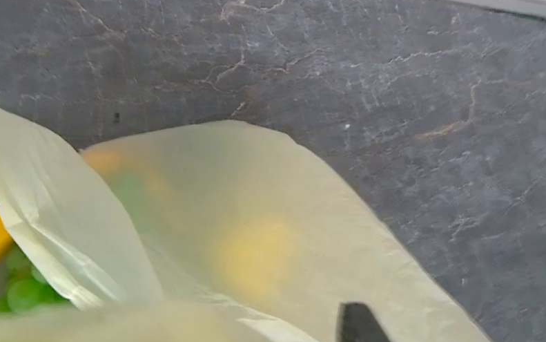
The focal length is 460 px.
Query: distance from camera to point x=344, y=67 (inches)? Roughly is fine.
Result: About 19 inches
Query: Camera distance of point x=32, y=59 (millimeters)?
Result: About 386 millimeters
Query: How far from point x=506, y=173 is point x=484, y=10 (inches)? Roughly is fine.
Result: About 8 inches
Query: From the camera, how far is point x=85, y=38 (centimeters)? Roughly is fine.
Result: About 40 centimeters
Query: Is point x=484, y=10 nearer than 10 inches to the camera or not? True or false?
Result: False
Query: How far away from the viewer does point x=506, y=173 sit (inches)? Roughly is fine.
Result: About 21 inches
